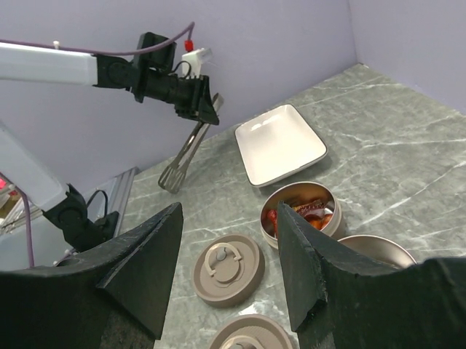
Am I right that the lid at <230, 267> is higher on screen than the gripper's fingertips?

nope

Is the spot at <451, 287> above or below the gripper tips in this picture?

below

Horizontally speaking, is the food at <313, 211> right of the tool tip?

yep

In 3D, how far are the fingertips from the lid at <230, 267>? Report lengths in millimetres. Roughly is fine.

301

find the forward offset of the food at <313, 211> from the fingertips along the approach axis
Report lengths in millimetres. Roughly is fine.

133

